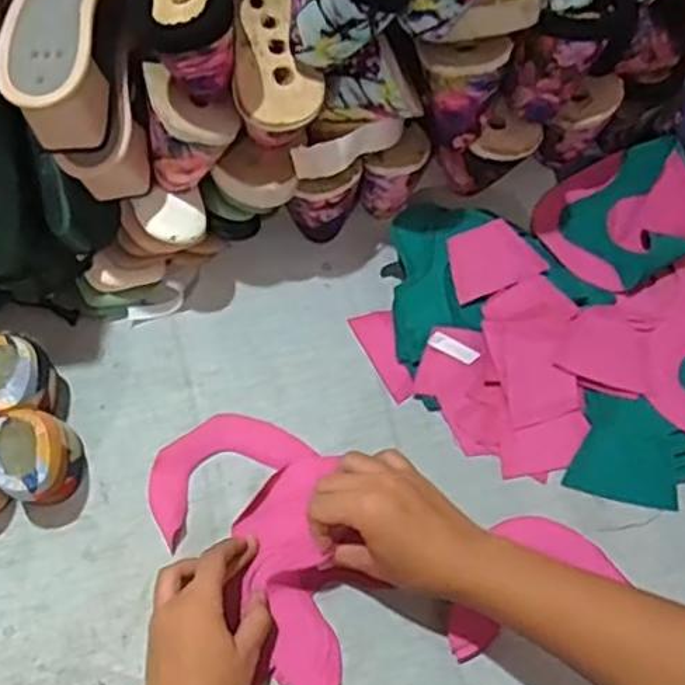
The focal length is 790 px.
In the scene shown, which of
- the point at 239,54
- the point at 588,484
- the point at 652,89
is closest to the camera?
the point at 239,54

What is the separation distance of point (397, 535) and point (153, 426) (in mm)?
229

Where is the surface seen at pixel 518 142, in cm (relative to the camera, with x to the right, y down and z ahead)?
(13.2, -15.0, 62.6)

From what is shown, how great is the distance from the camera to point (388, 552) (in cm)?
47.3

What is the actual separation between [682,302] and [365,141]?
0.939 feet

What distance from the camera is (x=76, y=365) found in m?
0.619

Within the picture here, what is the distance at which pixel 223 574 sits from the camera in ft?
1.633

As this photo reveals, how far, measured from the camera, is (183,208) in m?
0.585

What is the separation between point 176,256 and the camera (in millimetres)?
647

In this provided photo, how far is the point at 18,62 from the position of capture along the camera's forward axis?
1.539 ft

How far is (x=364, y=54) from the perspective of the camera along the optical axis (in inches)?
21.63

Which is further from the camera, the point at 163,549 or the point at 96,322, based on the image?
the point at 96,322

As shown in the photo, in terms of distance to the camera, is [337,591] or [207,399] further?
[207,399]

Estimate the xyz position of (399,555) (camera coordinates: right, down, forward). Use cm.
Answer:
(3.3, 12.8, 46.9)

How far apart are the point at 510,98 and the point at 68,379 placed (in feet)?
1.347

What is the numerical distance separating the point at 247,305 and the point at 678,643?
398 millimetres

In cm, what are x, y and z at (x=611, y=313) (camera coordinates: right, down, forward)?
(20.9, -2.1, 64.0)

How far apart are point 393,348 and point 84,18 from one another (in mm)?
318

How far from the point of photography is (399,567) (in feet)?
1.541

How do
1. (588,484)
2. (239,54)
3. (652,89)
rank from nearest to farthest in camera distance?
(239,54)
(588,484)
(652,89)

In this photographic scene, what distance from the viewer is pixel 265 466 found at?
586mm

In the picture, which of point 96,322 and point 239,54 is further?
point 96,322

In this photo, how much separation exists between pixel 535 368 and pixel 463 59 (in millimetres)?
229
